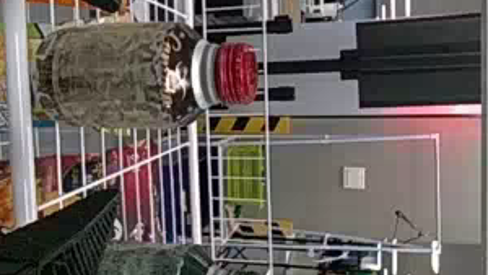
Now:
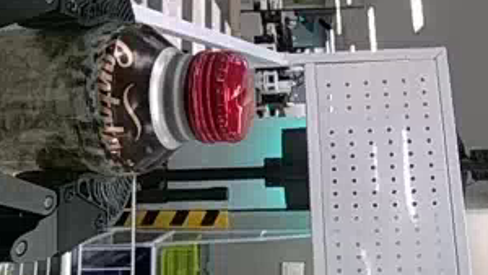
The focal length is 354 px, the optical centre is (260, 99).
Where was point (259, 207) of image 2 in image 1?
[320, 113]
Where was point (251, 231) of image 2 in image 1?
[313, 136]
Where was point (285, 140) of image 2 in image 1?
[360, 34]
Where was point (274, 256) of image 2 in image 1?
[336, 159]
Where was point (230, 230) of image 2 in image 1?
[291, 134]
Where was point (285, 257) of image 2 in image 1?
[347, 162]
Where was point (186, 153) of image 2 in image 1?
hidden
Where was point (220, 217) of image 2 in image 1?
[281, 123]
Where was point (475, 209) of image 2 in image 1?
out of view
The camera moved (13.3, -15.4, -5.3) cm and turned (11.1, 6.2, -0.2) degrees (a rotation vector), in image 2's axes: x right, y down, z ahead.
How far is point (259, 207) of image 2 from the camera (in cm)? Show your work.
Same point in image 1: (320, 113)
Lens distortion: small
Without the rotation = (320, 113) rotated by (-11.1, -6.2, 0.2) degrees = (282, 183)
Disparity in y = 183 - 207 = -24 px
Pixels from centre = 183 - 99 = 84 px
Depth = (focal length * move down - pixels from centre * move ahead) / disparity = (354 * (-15.4) - 84 * (-5.3)) / (-24) = (-5451.6 - (-445.2)) / (-24) = -5006.4 / (-24) = 208.6 cm
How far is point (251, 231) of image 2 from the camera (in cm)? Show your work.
Same point in image 1: (313, 136)
Lens distortion: small
Without the rotation = (313, 136) rotated by (-11.1, -6.2, 0.2) degrees = (275, 207)
Disparity in x = 275 - 251 = 24 px
Pixels from centre = 275 - 260 = 15 px
Depth = (focal length * move right - pixels from centre * move ahead) / disparity = (354 * 13.3 - 15 * (-5.3)) / 24 = (4708.2 - (-79.5)) / 24 = 4787.7 / 24 = 199.5 cm
